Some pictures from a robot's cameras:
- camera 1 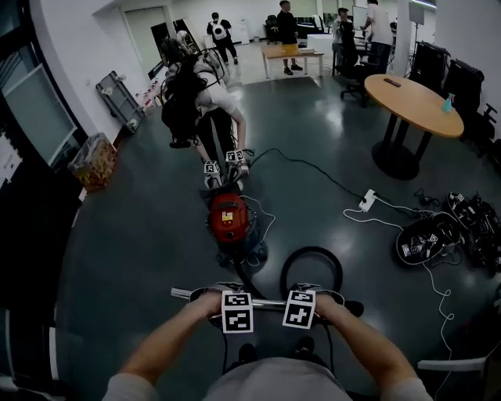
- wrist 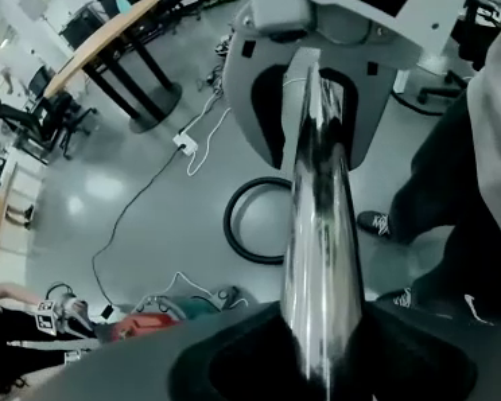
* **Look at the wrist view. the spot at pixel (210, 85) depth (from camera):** 161.2 cm
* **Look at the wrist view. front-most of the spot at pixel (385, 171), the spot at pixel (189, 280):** the spot at pixel (385, 171)
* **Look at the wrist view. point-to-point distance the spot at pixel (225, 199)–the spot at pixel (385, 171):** 86.6 cm
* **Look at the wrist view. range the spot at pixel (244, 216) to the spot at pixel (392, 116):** 104.1 cm
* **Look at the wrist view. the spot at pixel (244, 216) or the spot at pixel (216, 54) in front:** the spot at pixel (244, 216)
